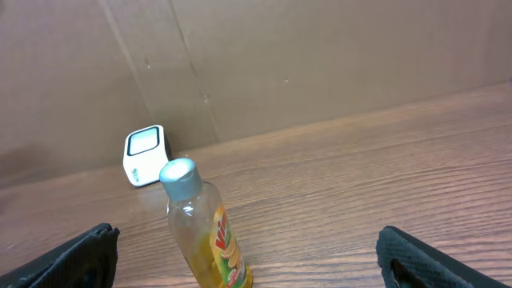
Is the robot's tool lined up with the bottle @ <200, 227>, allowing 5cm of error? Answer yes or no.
No.
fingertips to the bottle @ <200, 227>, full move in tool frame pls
Left: 4.6cm, then down: 8.6cm, then forward: 9.9cm.
